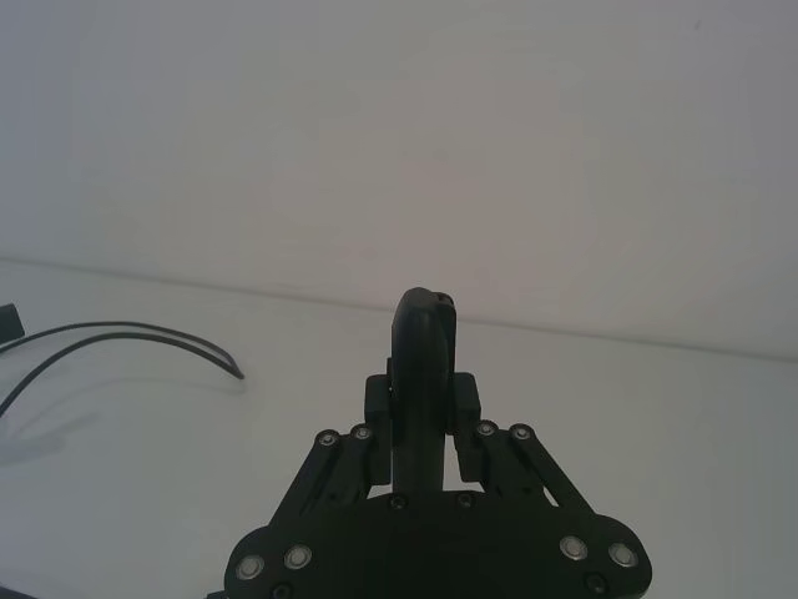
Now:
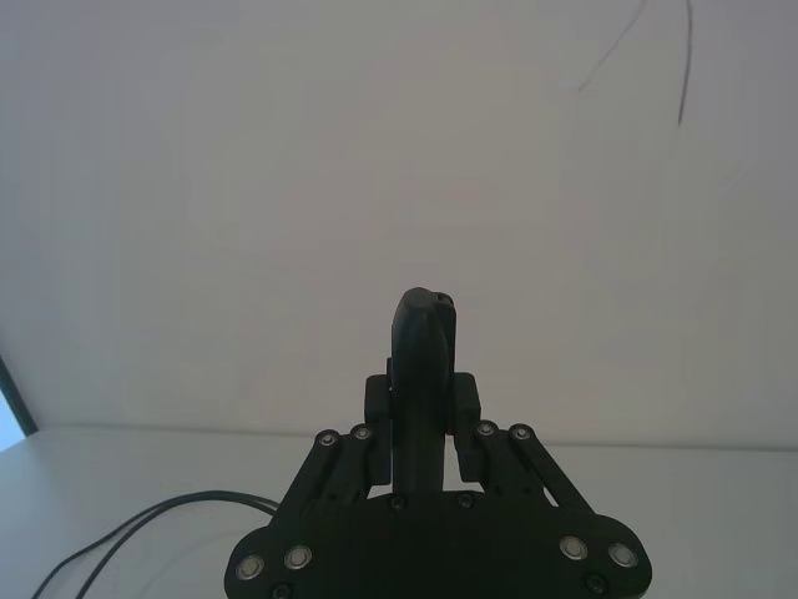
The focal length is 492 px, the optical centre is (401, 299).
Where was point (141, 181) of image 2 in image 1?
out of view
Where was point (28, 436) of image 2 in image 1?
out of view
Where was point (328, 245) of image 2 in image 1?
[309, 62]
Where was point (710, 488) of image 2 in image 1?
[651, 370]
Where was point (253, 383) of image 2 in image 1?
[190, 221]
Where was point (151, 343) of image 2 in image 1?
[69, 156]
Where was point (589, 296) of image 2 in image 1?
[578, 168]
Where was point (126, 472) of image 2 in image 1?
[23, 295]
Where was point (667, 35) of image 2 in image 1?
out of view
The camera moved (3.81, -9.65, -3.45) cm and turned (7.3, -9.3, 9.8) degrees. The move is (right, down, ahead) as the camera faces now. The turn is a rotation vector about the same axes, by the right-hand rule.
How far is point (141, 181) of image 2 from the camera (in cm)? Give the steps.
Same point in image 1: out of view, so can't triangulate
Estimated depth ≈ 59.1 cm
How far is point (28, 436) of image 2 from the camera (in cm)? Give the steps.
Same point in image 1: out of view, so can't triangulate
Estimated depth ≈ 81.7 cm
